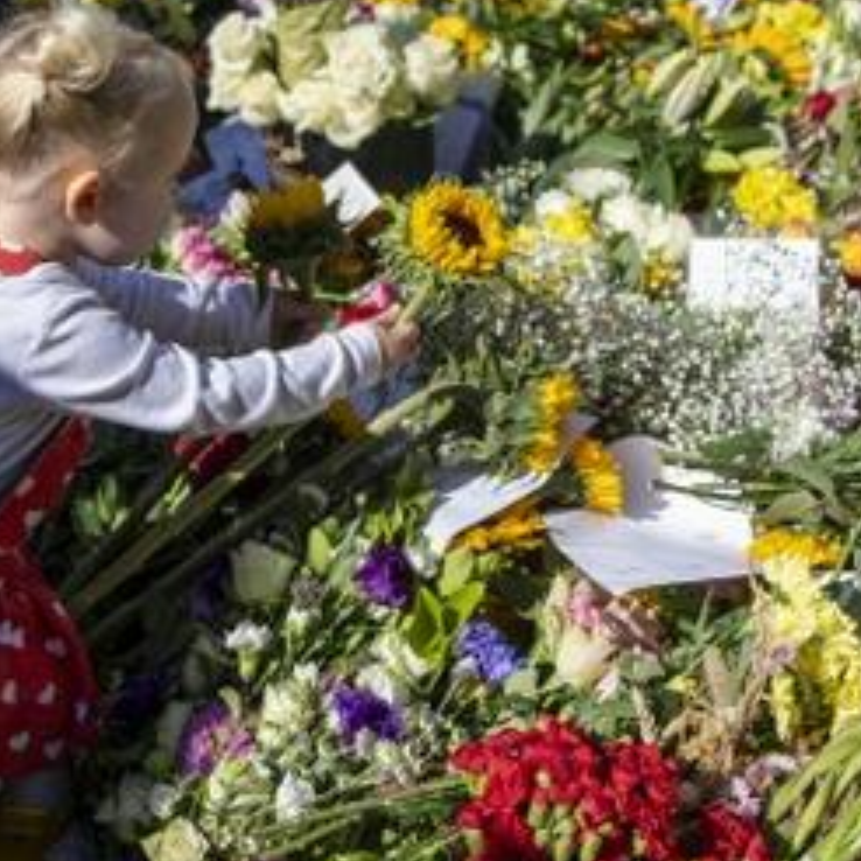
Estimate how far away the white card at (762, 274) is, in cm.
250.8
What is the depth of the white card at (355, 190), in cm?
262.9
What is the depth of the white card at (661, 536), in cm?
211.7
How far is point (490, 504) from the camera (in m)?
2.143
